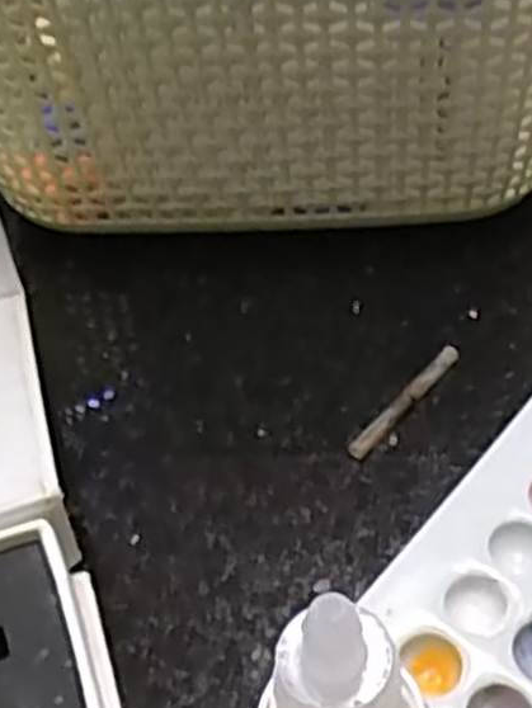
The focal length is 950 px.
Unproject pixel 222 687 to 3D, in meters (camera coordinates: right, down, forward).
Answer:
(-0.007, 0.057, 0.170)

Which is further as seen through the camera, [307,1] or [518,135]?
[518,135]

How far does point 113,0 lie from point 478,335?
0.360ft

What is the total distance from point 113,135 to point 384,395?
87 millimetres

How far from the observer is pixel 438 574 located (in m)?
0.17

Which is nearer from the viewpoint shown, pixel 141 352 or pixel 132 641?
pixel 132 641

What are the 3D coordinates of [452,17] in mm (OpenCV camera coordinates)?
(39, -70, 192)

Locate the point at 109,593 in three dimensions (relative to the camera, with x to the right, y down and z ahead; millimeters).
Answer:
(-29, 44, 184)

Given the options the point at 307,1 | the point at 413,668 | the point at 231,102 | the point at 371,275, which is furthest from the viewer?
the point at 371,275

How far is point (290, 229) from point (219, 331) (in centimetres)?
3.5

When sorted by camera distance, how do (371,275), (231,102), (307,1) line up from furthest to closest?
(371,275) → (231,102) → (307,1)

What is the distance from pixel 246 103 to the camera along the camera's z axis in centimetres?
21.2

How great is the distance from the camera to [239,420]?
209mm

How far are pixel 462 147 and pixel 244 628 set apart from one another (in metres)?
0.12

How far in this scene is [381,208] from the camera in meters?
0.23

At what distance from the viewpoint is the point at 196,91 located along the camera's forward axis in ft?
0.69

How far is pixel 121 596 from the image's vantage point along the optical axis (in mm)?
183

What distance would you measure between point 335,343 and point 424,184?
45mm

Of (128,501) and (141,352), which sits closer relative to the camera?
(128,501)

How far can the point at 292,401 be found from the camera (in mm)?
211

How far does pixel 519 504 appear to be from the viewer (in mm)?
177

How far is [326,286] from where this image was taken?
0.23m

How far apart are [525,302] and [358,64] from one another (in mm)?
70
